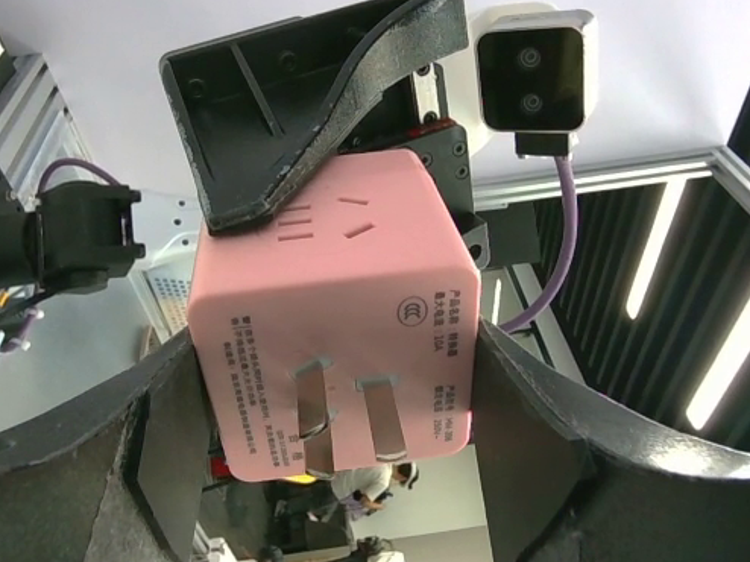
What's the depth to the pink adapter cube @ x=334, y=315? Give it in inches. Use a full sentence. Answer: The pink adapter cube @ x=334, y=315 sits 4.7 inches from the camera.
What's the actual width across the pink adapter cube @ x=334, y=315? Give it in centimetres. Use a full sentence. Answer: A grasp on the pink adapter cube @ x=334, y=315 requires a jaw opening of about 5.9 centimetres.
